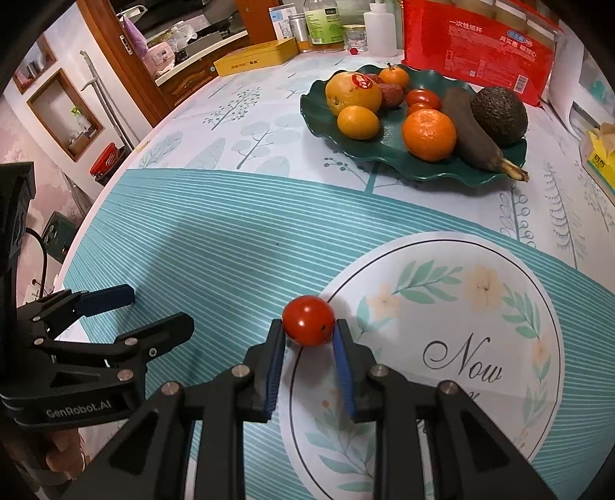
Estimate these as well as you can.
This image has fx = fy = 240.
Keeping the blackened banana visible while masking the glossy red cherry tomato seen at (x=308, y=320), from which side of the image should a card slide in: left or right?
Left.
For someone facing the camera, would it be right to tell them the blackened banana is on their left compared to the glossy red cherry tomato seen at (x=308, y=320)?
Yes.
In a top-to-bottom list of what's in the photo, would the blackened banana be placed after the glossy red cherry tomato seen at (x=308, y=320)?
No.
